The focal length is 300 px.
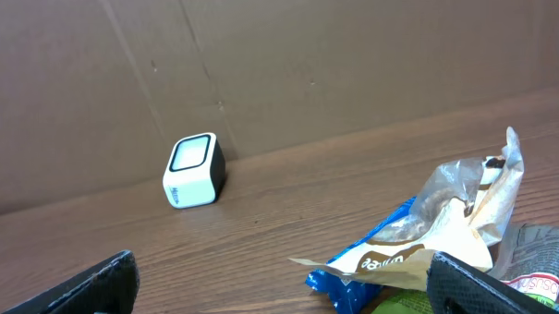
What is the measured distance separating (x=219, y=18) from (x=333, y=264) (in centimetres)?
47.5

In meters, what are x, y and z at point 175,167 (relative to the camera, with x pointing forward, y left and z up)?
(0.535, 0.186, -0.019)

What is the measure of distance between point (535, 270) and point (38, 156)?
898mm

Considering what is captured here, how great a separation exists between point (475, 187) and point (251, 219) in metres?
0.30

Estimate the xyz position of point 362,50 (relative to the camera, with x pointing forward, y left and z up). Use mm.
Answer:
(555, -155, 198)

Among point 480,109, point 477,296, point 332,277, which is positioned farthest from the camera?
point 480,109

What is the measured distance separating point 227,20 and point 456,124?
1.494ft

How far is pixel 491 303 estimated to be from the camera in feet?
0.22

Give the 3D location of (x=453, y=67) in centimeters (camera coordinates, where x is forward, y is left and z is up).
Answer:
(55.8, -32.7, 16.8)

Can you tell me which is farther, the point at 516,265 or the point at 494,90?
the point at 494,90

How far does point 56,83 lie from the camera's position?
62.3 cm

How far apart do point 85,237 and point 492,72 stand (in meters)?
0.81

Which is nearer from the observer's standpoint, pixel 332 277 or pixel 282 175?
pixel 332 277

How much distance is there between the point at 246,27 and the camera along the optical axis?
552 mm

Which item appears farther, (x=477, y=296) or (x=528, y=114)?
(x=528, y=114)

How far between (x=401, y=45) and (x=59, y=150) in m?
0.77

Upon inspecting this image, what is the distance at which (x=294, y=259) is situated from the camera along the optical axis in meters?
0.35

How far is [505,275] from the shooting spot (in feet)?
0.64

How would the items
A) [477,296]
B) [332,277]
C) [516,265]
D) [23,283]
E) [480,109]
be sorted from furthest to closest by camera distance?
1. [480,109]
2. [23,283]
3. [332,277]
4. [516,265]
5. [477,296]

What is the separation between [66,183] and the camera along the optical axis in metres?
0.73

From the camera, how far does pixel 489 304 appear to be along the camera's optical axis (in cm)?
6.7

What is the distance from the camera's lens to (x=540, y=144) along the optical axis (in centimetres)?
41.4

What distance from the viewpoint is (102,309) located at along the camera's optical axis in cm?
7.9
